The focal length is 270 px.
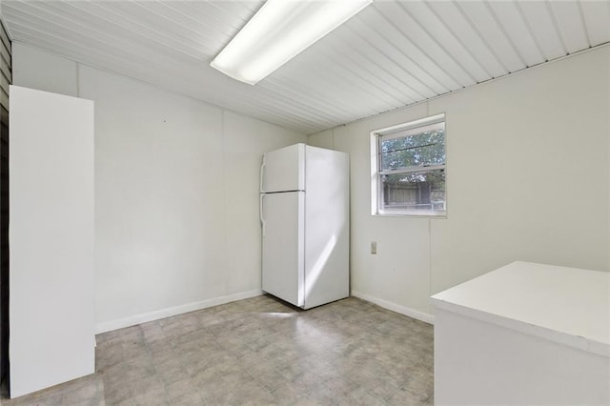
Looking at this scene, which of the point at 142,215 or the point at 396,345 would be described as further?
the point at 142,215

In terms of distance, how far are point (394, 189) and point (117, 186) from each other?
3.00 metres

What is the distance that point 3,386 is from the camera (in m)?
1.79

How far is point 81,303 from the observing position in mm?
1906

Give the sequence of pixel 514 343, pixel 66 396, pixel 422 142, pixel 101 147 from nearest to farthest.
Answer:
pixel 514 343
pixel 66 396
pixel 101 147
pixel 422 142

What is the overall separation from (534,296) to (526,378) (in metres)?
0.41

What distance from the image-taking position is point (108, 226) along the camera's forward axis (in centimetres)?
258

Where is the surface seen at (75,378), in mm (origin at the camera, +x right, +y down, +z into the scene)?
(-1606, 1232, 1879)

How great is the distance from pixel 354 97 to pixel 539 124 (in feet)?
5.24

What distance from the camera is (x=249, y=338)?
2461mm

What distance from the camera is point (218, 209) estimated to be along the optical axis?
3311mm

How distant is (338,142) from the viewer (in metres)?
3.80

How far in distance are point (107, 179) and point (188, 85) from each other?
1223mm

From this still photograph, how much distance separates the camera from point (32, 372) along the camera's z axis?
1.76 meters

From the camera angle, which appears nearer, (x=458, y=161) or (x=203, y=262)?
(x=458, y=161)

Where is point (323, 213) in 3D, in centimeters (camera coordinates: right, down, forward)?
(23, 14, 331)

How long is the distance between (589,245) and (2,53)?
14.5 ft

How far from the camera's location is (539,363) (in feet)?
2.88

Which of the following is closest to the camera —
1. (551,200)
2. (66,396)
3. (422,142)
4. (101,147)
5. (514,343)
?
(514,343)

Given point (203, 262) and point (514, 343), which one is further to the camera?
point (203, 262)

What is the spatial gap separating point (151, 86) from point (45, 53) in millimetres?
800

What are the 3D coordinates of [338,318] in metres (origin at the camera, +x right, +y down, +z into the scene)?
(0.37, 1.25, 2.90)

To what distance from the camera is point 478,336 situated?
39.6 inches
